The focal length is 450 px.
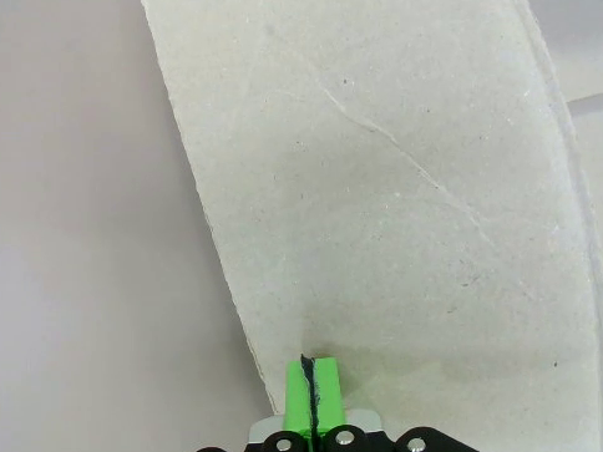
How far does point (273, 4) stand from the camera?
0.128 meters

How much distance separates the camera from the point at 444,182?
0.410 ft

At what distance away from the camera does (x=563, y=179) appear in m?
0.114

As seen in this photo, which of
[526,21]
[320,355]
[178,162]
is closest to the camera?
[526,21]

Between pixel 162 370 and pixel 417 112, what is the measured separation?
7.67 inches

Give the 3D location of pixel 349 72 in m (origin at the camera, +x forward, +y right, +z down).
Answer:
(0.127, 0.014, -0.045)

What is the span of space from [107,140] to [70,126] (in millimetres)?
27

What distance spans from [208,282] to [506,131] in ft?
0.537

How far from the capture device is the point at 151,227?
0.228m

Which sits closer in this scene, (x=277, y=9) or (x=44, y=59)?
(x=277, y=9)

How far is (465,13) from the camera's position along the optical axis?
113 millimetres

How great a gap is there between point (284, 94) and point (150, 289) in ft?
0.476

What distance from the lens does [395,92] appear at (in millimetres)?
124

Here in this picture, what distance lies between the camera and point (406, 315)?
13.6 cm

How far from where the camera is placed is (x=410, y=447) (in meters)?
0.092

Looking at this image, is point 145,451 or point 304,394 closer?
point 304,394

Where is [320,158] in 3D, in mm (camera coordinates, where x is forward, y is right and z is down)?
(134, 6, -20)

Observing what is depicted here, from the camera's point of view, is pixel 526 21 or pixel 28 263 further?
pixel 28 263

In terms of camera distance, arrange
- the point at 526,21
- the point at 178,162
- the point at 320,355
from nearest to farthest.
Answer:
the point at 526,21 < the point at 320,355 < the point at 178,162

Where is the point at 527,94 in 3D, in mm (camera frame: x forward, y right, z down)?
(113, 64, -38)

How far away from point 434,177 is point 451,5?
0.051 metres

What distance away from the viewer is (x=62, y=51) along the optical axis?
8.78 inches

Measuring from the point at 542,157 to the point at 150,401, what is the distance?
234 mm
